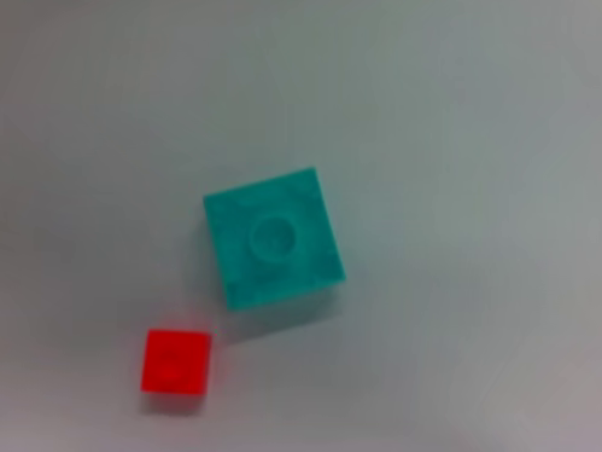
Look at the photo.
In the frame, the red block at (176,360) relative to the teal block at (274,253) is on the left.
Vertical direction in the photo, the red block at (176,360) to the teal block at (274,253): up.
